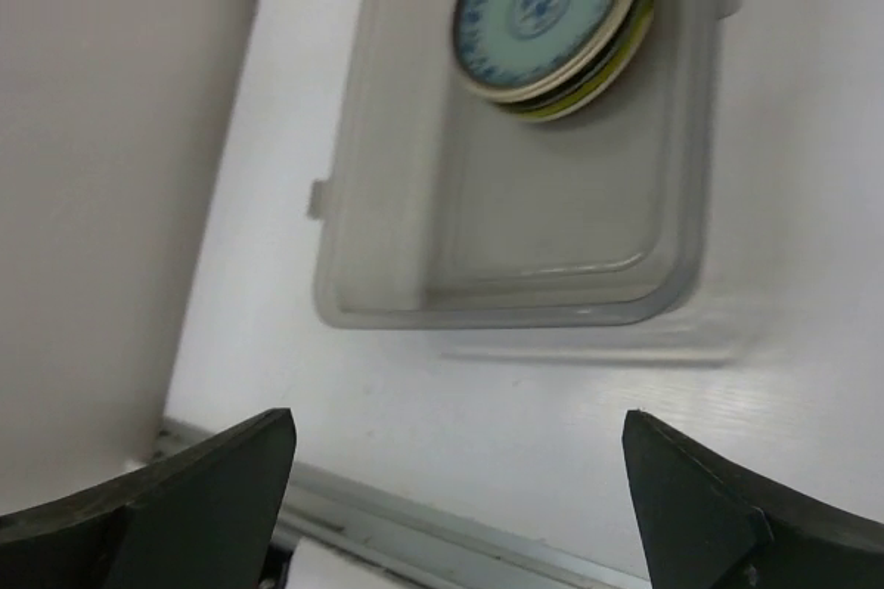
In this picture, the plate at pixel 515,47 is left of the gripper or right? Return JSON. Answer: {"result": "right"}
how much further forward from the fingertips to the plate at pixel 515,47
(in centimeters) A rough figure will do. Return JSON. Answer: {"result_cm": 38}
